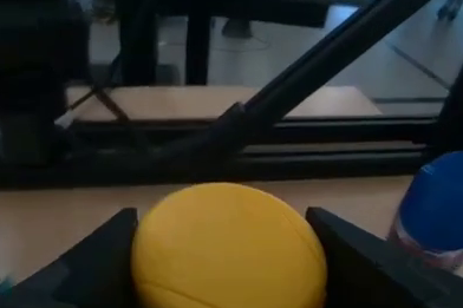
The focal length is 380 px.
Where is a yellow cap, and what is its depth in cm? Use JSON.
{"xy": [229, 259], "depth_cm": 8.2}
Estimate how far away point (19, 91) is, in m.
0.254
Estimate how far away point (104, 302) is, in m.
0.072
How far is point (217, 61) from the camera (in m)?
2.477
